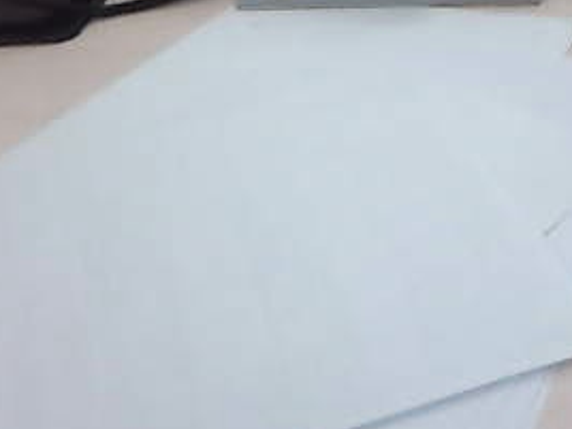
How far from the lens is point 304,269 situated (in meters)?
0.364

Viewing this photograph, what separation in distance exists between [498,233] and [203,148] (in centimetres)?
15.0

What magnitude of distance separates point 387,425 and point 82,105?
268 millimetres

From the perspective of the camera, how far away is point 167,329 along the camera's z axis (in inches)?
13.84

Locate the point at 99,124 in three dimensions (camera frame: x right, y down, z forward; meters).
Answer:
(-0.089, -0.044, 0.480)

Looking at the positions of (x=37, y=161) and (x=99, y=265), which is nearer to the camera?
(x=99, y=265)

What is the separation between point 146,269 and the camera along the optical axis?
382mm

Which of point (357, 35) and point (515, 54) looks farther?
point (357, 35)

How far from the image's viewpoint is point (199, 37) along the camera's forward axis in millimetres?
546

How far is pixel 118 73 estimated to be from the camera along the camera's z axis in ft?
1.720

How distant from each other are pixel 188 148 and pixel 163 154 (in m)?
0.012

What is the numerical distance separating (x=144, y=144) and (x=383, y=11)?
0.162 m

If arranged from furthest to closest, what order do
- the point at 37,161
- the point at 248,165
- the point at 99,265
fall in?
the point at 37,161
the point at 248,165
the point at 99,265

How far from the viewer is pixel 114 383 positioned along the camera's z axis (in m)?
0.336

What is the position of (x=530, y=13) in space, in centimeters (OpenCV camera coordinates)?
(13.1, -10.7, 50.4)

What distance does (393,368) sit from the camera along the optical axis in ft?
1.040

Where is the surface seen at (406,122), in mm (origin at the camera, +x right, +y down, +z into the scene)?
(54, -41, 435)

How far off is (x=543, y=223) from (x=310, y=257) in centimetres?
8.9

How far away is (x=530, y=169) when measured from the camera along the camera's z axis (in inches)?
15.33

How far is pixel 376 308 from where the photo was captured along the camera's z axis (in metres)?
0.341

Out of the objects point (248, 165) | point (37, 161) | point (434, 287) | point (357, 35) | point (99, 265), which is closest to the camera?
point (434, 287)

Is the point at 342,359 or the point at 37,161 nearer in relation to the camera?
the point at 342,359

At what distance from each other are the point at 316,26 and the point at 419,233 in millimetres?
200
